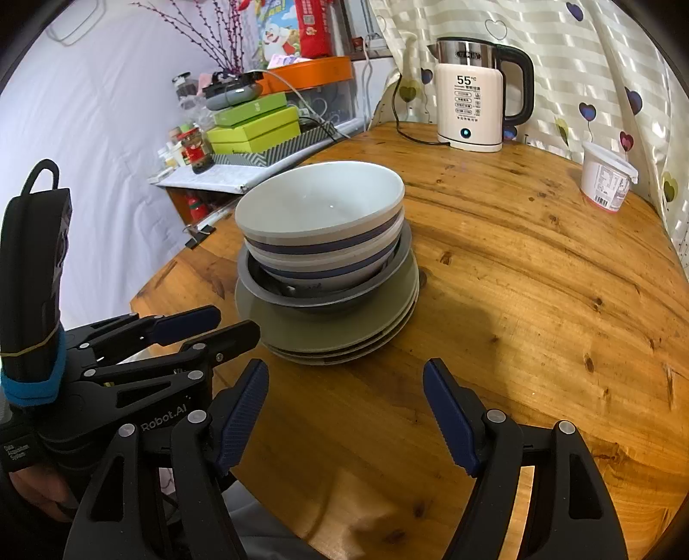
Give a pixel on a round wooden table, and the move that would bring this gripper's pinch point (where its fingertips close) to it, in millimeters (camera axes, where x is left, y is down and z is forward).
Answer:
[538,280], offset (-186, -48, 76)

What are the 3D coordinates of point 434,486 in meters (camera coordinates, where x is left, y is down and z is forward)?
(-0.055, 0.118, 0.122)

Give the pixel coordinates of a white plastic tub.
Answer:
(607, 181)

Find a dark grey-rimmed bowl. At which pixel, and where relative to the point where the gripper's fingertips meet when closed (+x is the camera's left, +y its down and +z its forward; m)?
[327, 297], offset (0.010, -0.033, 0.022)

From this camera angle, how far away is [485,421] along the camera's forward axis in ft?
0.23

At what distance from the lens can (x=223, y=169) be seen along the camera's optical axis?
0.59 metres

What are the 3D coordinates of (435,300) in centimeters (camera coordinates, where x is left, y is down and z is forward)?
(-7.6, 0.7, 21.4)

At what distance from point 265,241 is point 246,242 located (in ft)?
0.09

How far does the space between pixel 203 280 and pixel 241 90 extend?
0.49 m

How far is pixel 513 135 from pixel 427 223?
466mm

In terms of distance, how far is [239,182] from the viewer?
0.49m

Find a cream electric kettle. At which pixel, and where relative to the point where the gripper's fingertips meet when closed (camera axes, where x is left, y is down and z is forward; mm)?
[472,108], offset (-235, -376, 230)

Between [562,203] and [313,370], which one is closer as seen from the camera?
[313,370]

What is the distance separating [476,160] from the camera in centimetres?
38.8

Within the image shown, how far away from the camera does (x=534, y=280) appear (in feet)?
0.68

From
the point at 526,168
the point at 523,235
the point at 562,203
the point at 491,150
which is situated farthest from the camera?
the point at 491,150

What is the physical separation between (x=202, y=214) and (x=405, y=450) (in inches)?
43.17

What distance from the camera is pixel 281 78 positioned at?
0.49m

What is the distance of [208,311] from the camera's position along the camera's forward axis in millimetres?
177

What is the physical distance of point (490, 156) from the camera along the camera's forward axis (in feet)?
1.31

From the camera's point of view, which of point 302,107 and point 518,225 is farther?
point 302,107
